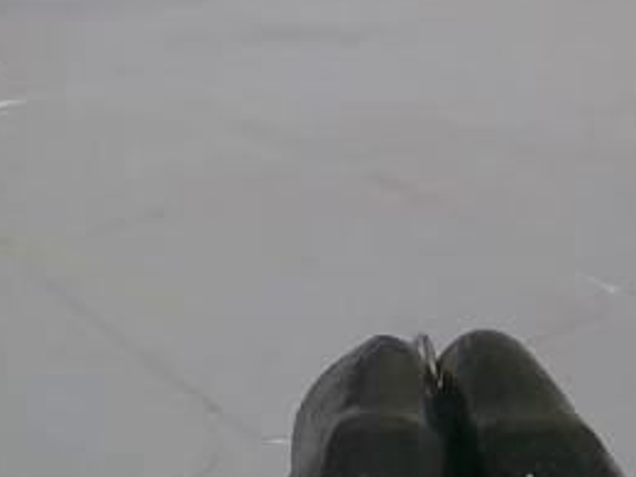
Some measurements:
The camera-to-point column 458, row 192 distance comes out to thirty-one centimetres.
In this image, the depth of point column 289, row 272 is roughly twenty-five centimetres.
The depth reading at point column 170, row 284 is twenty-five centimetres.
